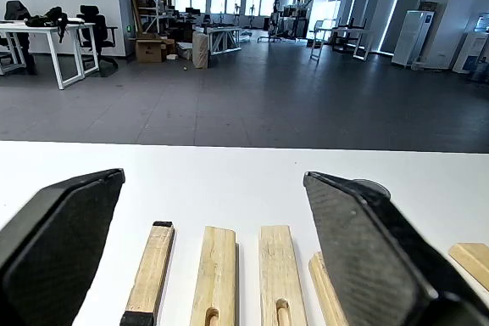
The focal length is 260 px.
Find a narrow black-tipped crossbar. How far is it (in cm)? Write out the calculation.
Pixel: (146, 289)
Edges: (134, 283), (163, 290)
Apparent span = sqrt((163 - 134)^2 + (290 - 283)^2) = 30 px
Real span ≈ 2.7 cm
Depth = focal length * real span / apparent span = 260 * 2.7 / 30 = 23.4 cm
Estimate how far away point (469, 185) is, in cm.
43.4
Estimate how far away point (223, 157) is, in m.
0.47
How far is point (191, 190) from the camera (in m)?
0.38
